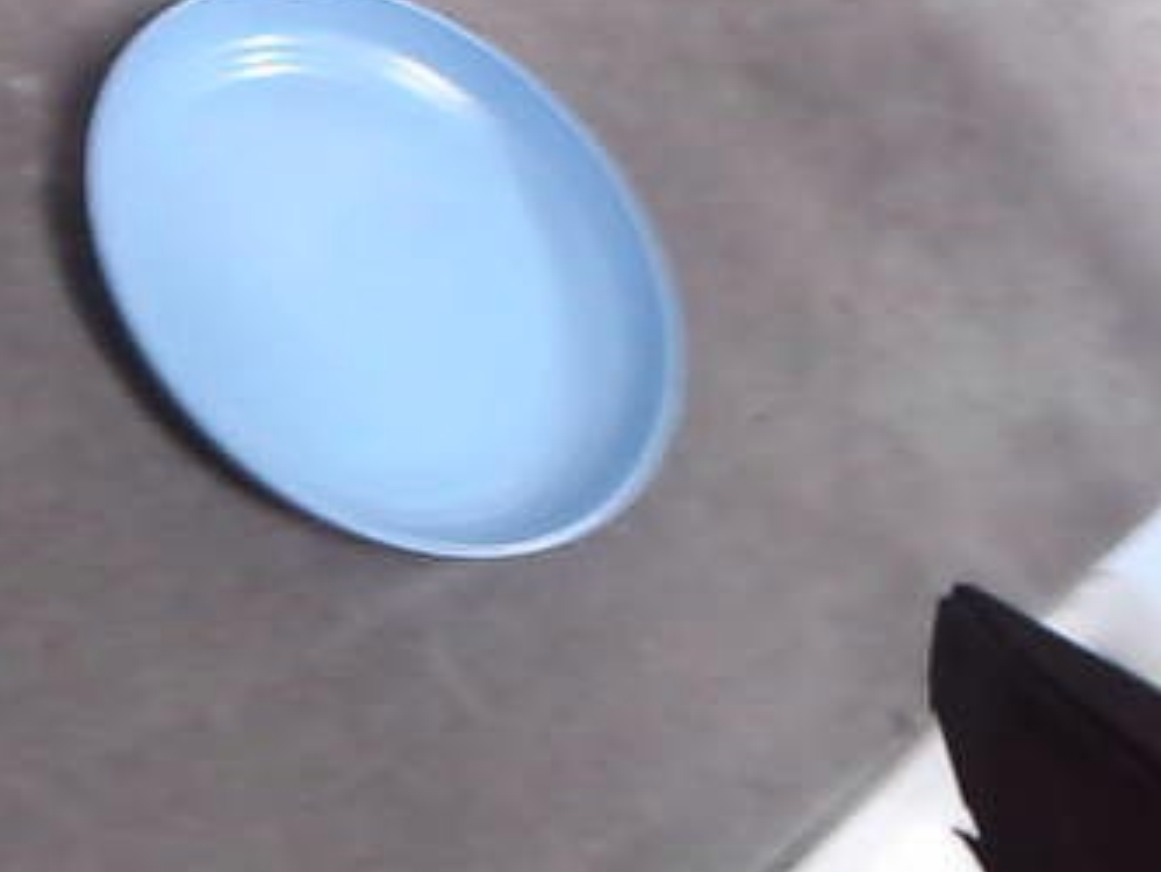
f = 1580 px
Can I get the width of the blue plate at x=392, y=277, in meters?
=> 0.201 meters
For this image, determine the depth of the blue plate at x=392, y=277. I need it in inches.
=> 19.5 inches
